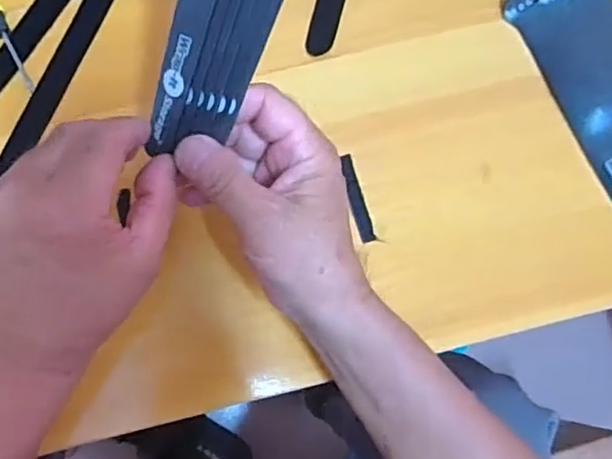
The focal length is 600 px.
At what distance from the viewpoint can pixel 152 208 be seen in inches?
11.44

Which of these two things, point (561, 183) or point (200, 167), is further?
point (561, 183)

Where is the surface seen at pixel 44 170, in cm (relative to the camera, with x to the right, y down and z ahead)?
(-11.4, -2.6, 24.6)

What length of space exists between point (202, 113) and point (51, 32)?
0.562ft

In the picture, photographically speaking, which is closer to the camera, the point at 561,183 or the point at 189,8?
the point at 189,8

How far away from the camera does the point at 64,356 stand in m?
0.267

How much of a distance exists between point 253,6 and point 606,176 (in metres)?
0.297

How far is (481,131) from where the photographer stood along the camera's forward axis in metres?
0.441

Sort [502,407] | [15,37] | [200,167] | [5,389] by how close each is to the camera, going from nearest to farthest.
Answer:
[5,389] < [200,167] < [15,37] < [502,407]

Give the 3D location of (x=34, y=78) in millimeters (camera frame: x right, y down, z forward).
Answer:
(-186, -103, 386)

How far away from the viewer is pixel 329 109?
16.76 inches

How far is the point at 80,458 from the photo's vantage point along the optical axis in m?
0.800

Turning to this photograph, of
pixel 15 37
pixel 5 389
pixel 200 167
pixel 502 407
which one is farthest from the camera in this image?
pixel 502 407

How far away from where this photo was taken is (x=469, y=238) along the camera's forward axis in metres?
0.439

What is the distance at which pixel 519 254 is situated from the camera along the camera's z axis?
1.462ft

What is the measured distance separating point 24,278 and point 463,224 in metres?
0.297

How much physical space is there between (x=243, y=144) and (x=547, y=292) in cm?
24.1

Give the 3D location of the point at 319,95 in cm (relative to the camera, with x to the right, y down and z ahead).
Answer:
(0.5, -9.1, 42.6)

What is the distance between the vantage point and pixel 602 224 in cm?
45.0

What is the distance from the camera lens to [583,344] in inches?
38.14

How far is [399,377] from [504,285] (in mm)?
143

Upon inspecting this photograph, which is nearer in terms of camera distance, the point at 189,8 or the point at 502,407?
the point at 189,8
